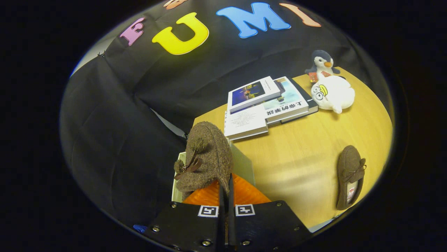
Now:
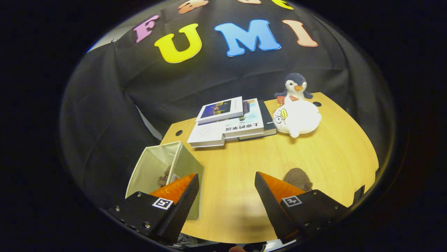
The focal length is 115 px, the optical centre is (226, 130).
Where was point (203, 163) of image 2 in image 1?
[249, 156]
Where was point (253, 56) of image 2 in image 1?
[266, 36]
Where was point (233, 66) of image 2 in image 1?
[249, 47]
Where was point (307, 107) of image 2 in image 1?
[340, 83]
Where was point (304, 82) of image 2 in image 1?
[331, 59]
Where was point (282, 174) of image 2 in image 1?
[335, 153]
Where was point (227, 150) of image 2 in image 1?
[272, 136]
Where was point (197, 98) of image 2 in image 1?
[217, 87]
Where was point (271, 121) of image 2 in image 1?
[310, 98]
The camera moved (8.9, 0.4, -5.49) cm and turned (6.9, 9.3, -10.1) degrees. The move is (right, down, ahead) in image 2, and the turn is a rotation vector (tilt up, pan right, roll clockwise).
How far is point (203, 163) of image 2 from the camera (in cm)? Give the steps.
Match in image 1: (249, 156)
Lens distortion: too large to triangulate
Depth by eye ≈ 43.7 cm
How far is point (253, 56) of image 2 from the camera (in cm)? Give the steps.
Match in image 1: (266, 36)
Lens distortion: too large to triangulate
Depth by eye ≈ 53.8 cm
